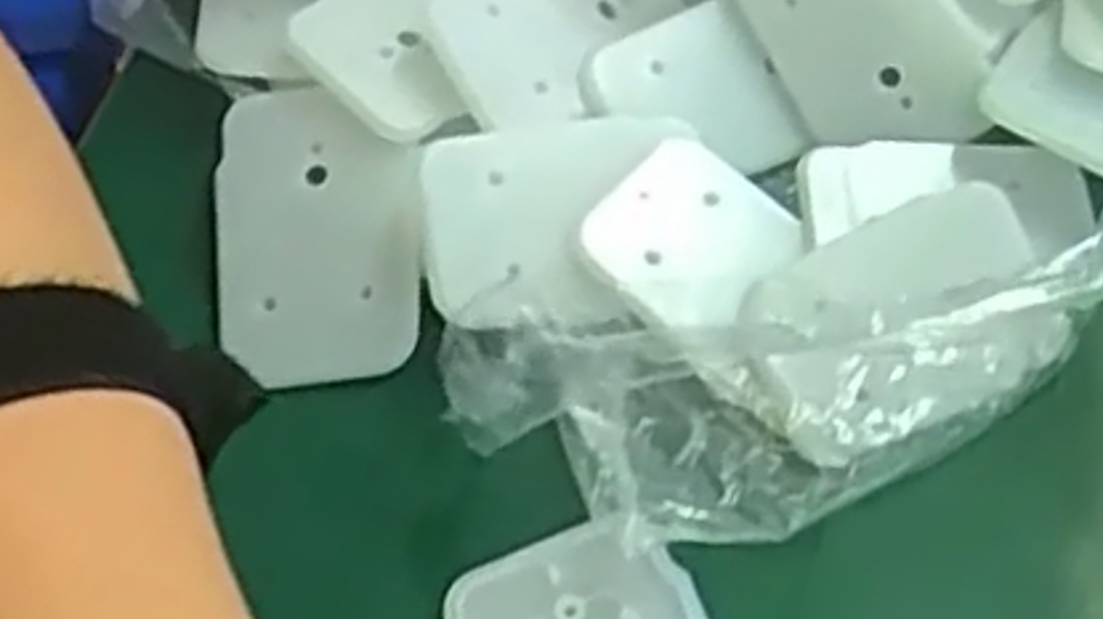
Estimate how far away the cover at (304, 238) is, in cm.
33.8
